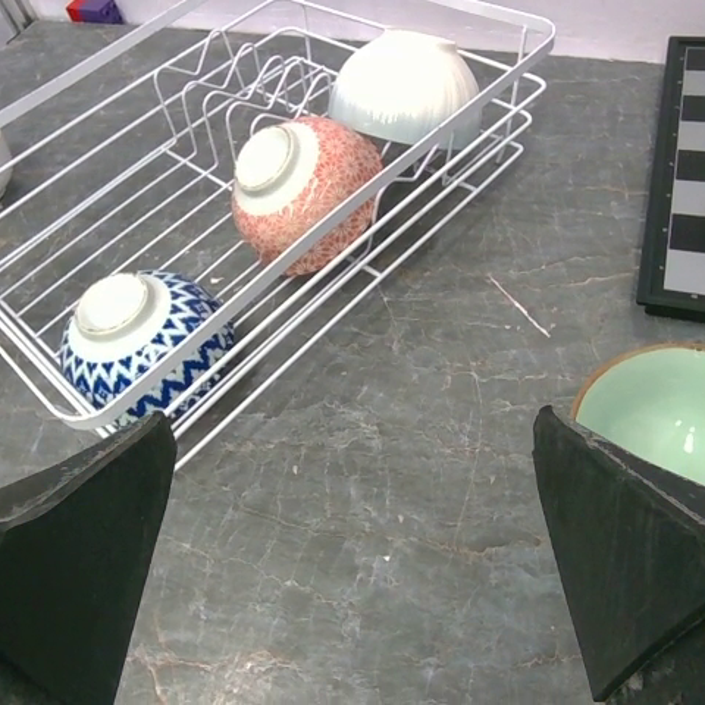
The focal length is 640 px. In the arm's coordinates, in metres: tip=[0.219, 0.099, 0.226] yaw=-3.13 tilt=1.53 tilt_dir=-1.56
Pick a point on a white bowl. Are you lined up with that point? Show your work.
White bowl: pixel (406, 81)
Spot straight below the gripper: (422, 641)
Error right in the image ≈ 0.019 m, after correcting for the viewing angle (in raw pixels, the point is left of the landing spot)
Error up in the image ≈ 0.330 m
Image right, in the arm's axes = (cos(yaw), sin(yaw)) = (cos(-3.13), sin(-3.13)) = (-1.000, -0.012)
Image up, in the arm's axes = (-sin(yaw), cos(yaw)) = (0.012, -1.000)
Move = error right * image right + error up * image up = 0.019 * (-1.000, -0.012) + 0.330 * (0.012, -1.000) = (-0.015, -0.330) m
Goal = tip + move = (0.219, 0.099) + (-0.015, -0.330) = (0.204, -0.231) m
Length of the move = sqrt((-0.015)^2 + (-0.330)^2) = 0.330 m
Lined up (within 0.02 m)? 0.330 >= 0.02, so no
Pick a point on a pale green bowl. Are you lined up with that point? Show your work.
Pale green bowl: pixel (683, 403)
Spot straight below the gripper: (422, 641)
Error right in the image ≈ 0.145 m
Error up in the image ≈ 0.099 m
Image right, in the arm's axes = (cos(yaw), sin(yaw)) = (cos(-3.13), sin(-3.13)) = (-1.000, -0.012)
Image up, in the arm's axes = (-sin(yaw), cos(yaw)) = (0.012, -1.000)
Move = error right * image right + error up * image up = 0.145 * (-1.000, -0.012) + 0.099 * (0.012, -1.000) = (-0.144, -0.101) m
Goal = tip + move = (0.219, 0.099) + (-0.144, -0.101) = (0.075, -0.002) m
Length of the move = sqrt((-0.144)^2 + (-0.101)^2) = 0.176 m
Lined up (within 0.02 m)? 0.176 >= 0.02, so no
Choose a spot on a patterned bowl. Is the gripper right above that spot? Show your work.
Patterned bowl: pixel (143, 309)
Spot straight below the gripper: (422, 641)
Error right in the image ≈ -0.151 m
Error up in the image ≈ 0.175 m
Image right, in the arm's axes = (cos(yaw), sin(yaw)) = (cos(-3.13), sin(-3.13)) = (-1.000, -0.012)
Image up, in the arm's axes = (-sin(yaw), cos(yaw)) = (0.012, -1.000)
Move = error right * image right + error up * image up = -0.151 * (-1.000, -0.012) + 0.175 * (0.012, -1.000) = (0.153, -0.173) m
Goal = tip + move = (0.219, 0.099) + (0.153, -0.173) = (0.372, -0.074) m
Length of the move = sqrt(0.153^2 + (-0.173)^2) = 0.231 m
Lined up (within 0.02 m)? 0.231 >= 0.02, so no
